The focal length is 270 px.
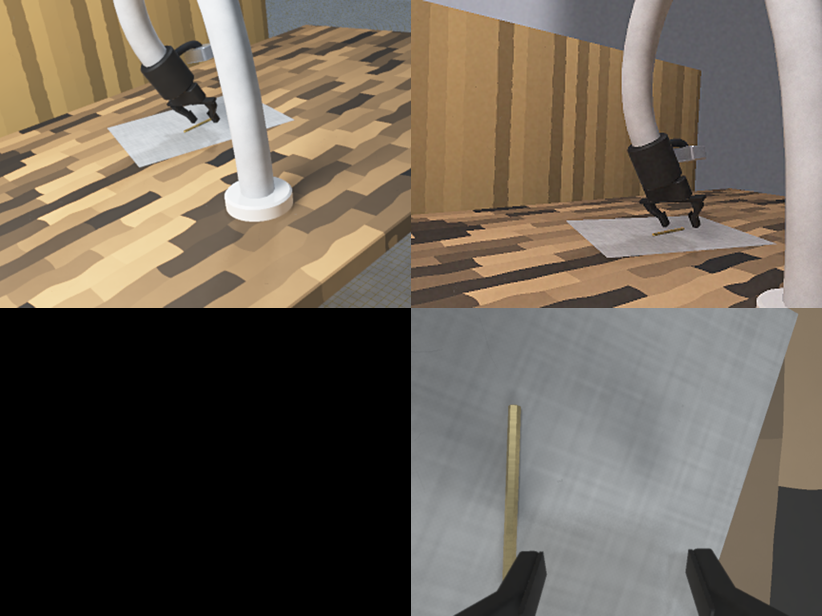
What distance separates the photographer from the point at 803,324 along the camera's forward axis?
148 mm

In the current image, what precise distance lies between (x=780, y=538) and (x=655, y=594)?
0.233 feet

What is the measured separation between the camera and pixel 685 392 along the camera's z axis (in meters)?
0.133

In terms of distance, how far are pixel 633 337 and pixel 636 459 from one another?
5.8cm

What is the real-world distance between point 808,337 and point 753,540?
114 mm

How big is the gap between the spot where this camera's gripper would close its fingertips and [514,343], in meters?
0.101

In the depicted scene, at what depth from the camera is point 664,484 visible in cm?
13.0

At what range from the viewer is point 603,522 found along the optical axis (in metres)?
0.124

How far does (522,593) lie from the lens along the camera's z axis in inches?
3.26

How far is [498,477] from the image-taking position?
0.116 meters

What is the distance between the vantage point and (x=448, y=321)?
0.374 feet

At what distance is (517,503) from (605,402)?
0.059 meters

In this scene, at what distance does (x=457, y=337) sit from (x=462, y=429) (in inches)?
1.52

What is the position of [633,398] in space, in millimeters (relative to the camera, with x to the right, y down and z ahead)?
(8, -30, 128)

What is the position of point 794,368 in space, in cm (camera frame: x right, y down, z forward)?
(9.6, -5.0, 14.6)

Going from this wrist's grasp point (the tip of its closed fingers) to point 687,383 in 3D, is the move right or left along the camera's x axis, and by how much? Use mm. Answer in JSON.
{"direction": "right", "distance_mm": 35}

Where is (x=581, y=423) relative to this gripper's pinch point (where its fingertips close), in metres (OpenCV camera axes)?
(-0.016, -0.054, 0.022)

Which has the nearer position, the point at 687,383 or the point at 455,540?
the point at 455,540

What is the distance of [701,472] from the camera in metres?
0.134

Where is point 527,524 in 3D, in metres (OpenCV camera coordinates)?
(-0.038, 0.027, 0.117)

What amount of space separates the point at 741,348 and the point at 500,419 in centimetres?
12.3

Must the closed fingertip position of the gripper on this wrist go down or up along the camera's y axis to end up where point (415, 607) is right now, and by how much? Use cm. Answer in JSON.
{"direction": "down", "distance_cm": 2.1}

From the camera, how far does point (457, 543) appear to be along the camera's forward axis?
11.2 cm
